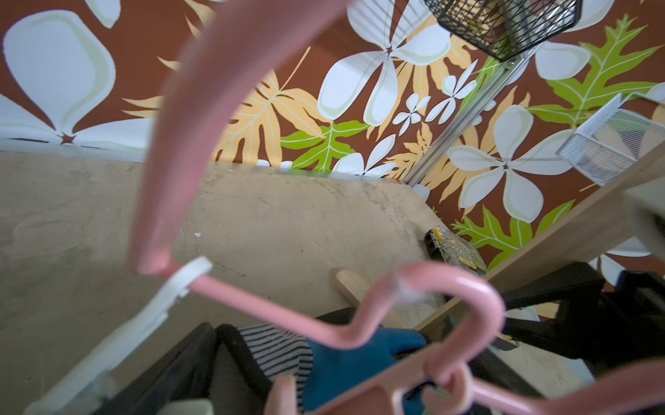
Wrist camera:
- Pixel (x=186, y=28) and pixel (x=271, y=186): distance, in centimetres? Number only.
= 18.4
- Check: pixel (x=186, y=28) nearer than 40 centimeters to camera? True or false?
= true
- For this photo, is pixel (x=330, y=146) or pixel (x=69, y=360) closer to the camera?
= pixel (x=69, y=360)
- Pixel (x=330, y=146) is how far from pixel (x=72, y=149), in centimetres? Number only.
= 34.3
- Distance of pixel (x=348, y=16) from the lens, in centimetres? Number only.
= 29.4
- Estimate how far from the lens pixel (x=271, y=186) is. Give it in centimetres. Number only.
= 33.8
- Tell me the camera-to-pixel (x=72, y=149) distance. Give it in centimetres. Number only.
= 23.1
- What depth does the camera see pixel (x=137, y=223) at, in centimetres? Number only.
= 6.5
